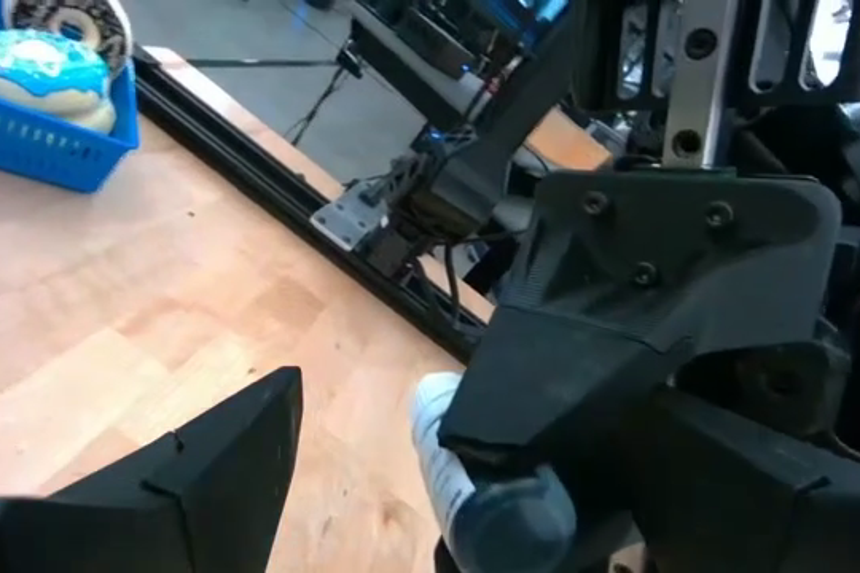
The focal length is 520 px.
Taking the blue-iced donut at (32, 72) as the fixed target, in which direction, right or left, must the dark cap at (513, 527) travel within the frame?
Left.

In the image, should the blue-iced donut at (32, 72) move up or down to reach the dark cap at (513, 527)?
Down.

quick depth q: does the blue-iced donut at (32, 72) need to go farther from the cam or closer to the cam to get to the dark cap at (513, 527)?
Closer.

